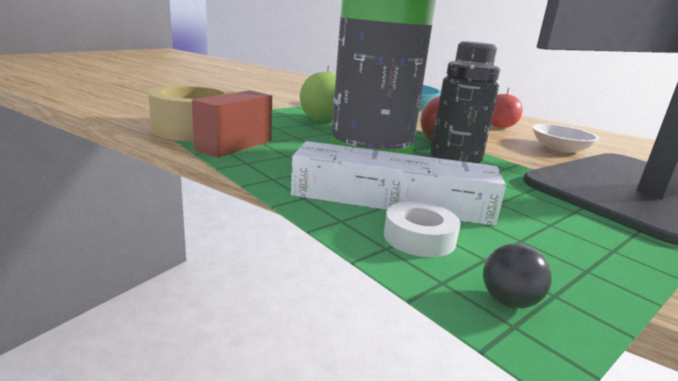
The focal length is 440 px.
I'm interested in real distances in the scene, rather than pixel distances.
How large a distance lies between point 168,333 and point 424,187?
3.829 feet

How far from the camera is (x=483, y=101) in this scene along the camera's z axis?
0.484 m

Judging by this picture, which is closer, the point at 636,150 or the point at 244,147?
the point at 244,147

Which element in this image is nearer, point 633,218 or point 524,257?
point 524,257

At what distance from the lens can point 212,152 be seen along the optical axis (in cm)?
48.2

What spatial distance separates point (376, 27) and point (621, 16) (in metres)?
0.185

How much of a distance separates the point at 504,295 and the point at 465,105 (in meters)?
0.279

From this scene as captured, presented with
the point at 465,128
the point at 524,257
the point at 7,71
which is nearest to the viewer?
the point at 524,257

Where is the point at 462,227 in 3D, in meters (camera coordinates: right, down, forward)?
(0.105, 0.032, 0.372)

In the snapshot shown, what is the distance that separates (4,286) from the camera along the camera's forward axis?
113.3 centimetres

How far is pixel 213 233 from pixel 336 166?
1.574 meters

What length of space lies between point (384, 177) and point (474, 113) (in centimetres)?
17.2

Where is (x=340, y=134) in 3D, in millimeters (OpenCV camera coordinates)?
(1, -56, 437)

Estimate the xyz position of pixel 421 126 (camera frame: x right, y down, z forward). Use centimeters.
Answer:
(11.2, -8.6, 59.2)

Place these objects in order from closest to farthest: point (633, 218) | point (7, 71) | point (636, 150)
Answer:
point (633, 218) → point (636, 150) → point (7, 71)

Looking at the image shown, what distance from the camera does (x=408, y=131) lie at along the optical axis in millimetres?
432

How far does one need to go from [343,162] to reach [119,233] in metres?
1.223

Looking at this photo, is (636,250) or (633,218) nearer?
(636,250)

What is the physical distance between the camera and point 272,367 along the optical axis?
3.977 feet

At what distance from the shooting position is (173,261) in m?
1.599

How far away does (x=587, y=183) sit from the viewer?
47.3 centimetres

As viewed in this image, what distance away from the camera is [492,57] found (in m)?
0.593

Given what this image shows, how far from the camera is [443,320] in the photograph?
0.846 feet
